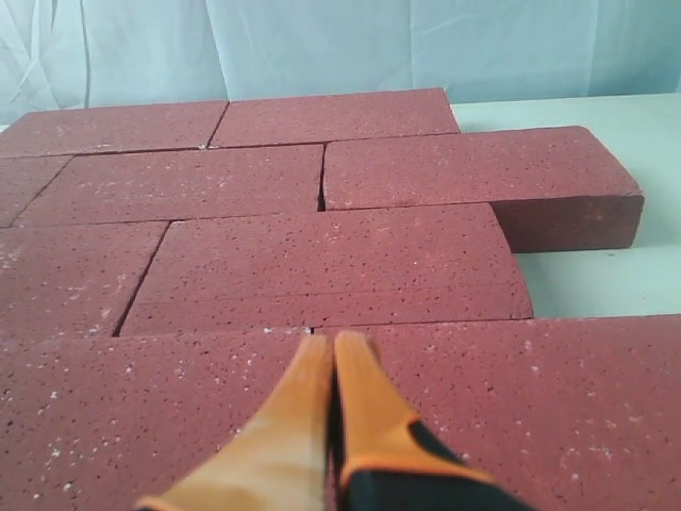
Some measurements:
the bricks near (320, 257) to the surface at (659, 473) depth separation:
13.0 centimetres
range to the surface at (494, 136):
46.9 centimetres
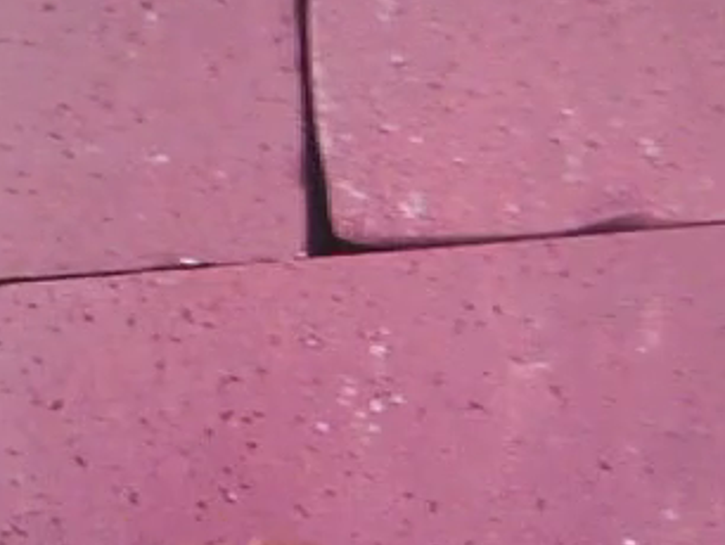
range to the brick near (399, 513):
25.5 centimetres
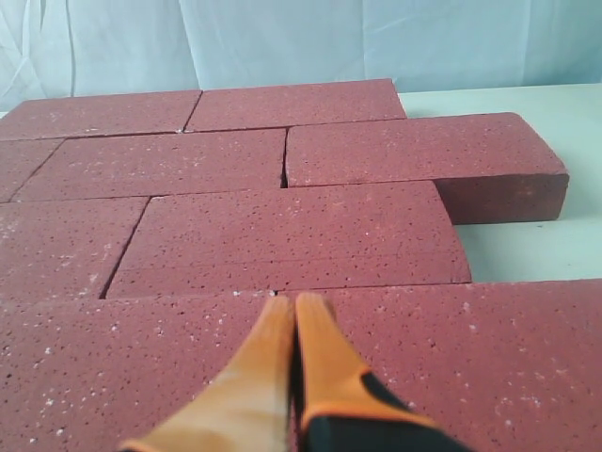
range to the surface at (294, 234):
33.9 centimetres
